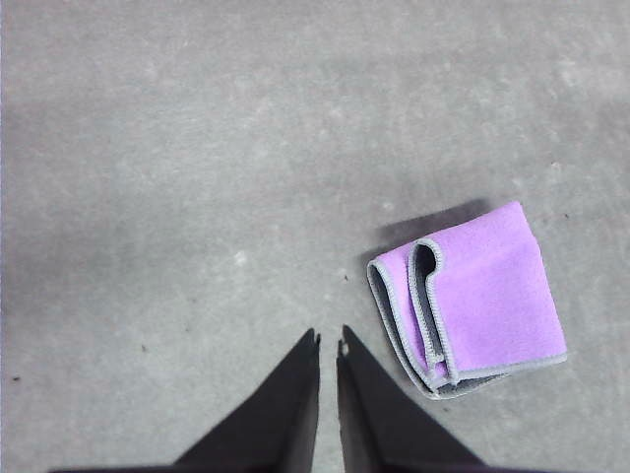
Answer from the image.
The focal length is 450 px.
pixel (345, 312) z-depth	33.7cm
depth at the folded cloth at (473, 296)	35.7cm
pixel (530, 219) z-depth	39.9cm
depth reading for pixel (229, 98)	35.4cm
pixel (589, 66) depth from viewpoint	46.5cm
distance between the folded cloth at (473, 296) and pixel (351, 159)	14.8cm
pixel (352, 64) depth value	39.1cm
pixel (351, 159) depth (from camera)	36.9cm
